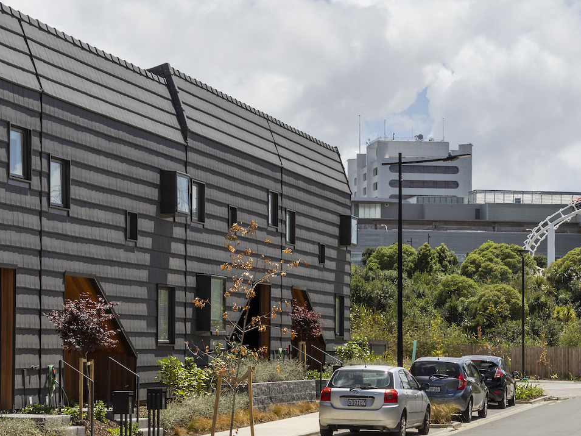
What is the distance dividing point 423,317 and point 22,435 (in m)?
54.7

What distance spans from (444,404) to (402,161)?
7.93 m

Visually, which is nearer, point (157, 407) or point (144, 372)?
point (157, 407)

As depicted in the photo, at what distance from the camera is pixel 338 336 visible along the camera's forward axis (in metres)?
44.3

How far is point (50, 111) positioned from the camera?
25562mm

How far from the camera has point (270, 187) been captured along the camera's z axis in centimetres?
3802

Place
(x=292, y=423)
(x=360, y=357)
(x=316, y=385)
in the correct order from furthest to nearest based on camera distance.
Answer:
(x=360, y=357), (x=316, y=385), (x=292, y=423)

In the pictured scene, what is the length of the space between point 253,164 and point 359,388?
1246 centimetres

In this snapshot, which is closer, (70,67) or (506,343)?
(70,67)

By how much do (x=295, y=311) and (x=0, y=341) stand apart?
16.4 metres

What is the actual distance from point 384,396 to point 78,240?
735 centimetres

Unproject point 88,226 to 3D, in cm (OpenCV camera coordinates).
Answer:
(-444, 18, 2702)

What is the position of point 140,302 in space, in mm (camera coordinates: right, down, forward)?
(-3579, 2015, 29330)

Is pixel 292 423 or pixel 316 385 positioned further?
pixel 316 385

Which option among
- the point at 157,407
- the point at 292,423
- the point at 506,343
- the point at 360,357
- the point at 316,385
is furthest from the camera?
the point at 506,343

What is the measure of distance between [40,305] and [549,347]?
50381 millimetres

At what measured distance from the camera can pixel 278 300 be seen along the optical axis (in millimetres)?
38392

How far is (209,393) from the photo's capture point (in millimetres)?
29060

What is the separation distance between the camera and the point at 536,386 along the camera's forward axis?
48.0 meters

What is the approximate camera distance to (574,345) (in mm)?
71729

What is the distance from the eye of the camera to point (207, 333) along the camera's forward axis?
3280cm

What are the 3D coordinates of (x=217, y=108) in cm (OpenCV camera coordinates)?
(-211, -317, 3546)

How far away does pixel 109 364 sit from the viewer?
2912 centimetres
